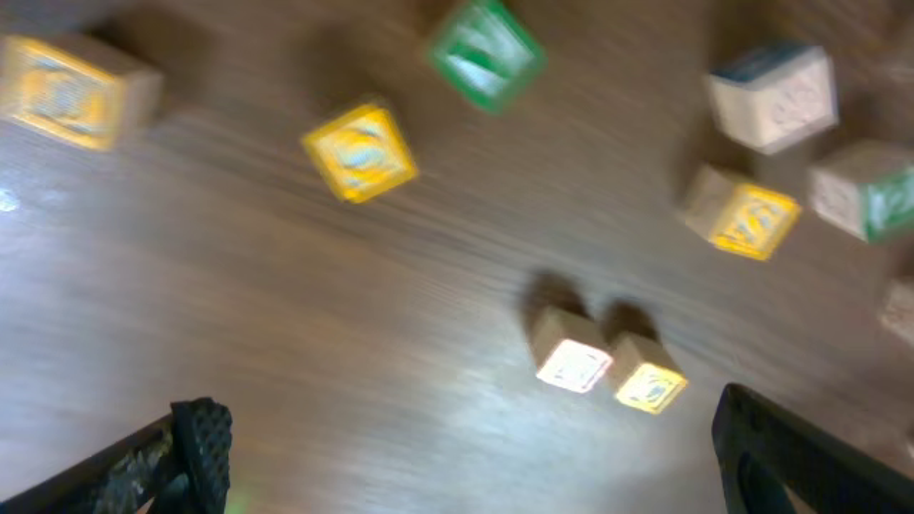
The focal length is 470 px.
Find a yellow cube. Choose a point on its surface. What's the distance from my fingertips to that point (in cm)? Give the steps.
Where the fingertips would meet: at (452, 421), depth ≈ 9.5 cm
Yellow cube: at (357, 149), depth ≈ 18.4 cm
Ahead = object depth − fingertip depth = 18.4 − 9.5 = 8.9 cm
Right of the fingertips ≈ -3.8 cm
Down from the fingertips ≈ -7.7 cm
Distance = √(ahead² + right² + down²) = √(8.9² + (-3.8)² + (-7.7)²) = 12.4 cm
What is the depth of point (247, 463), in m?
0.30
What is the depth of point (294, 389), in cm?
27.5
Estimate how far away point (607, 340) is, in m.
0.28
